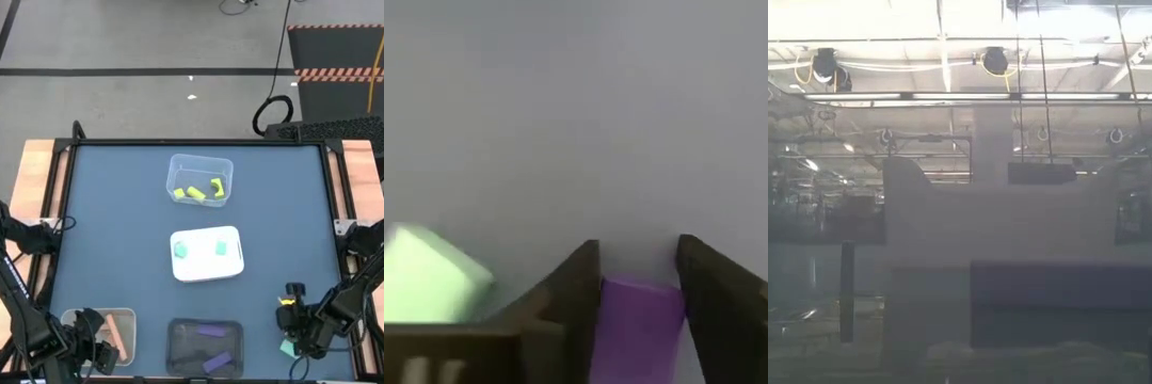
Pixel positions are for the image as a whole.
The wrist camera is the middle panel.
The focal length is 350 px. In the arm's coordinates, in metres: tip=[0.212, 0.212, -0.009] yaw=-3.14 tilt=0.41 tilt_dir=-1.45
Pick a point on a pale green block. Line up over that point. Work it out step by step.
Pale green block: at (414, 287)
Spot straight below the gripper: (634, 252)
Error right in the picture ≈ -0.063 m
Error up in the picture ≈ -0.009 m
Picture right, in the arm's axes = (cos(yaw), sin(yaw)) = (cos(-3.14), sin(-3.14)) = (-1.000, -0.002)
Picture up, in the arm's axes = (-sin(yaw), cos(yaw)) = (0.002, -1.000)
Move = error right · picture right + error up · picture up = -0.063 · (-1.000, -0.002) + (-0.009) · (0.002, -1.000) = (0.063, 0.009) m
New position = tip + move = (0.212, 0.212) + (0.063, 0.009) = (0.275, 0.221) m
Distance to move = √(0.063² + 0.009²) = 0.064 m
Lined up already (within 0.02 m)? 0.064 ≥ 0.02, so no
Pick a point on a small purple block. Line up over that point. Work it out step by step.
Small purple block: at (635, 319)
Spot straight below the gripper: (634, 252)
Error right in the picture ≈ 0.000 m
Error up in the picture ≈ -0.018 m
Picture right, in the arm's axes = (cos(yaw), sin(yaw)) = (cos(-3.14), sin(-3.14)) = (-1.000, -0.002)
Picture up, in the arm's axes = (-sin(yaw), cos(yaw)) = (0.002, -1.000)
Move = error right · picture right + error up · picture up = 0.000 · (-1.000, -0.002) + (-0.018) · (0.002, -1.000) = (0.000, 0.018) m
New position = tip + move = (0.212, 0.212) + (0.000, 0.018) = (0.212, 0.230) m
Distance to move = √(0.000² + 0.018²) = 0.018 m
Lined up already (within 0.02 m)? 0.018 < 0.02, so yes
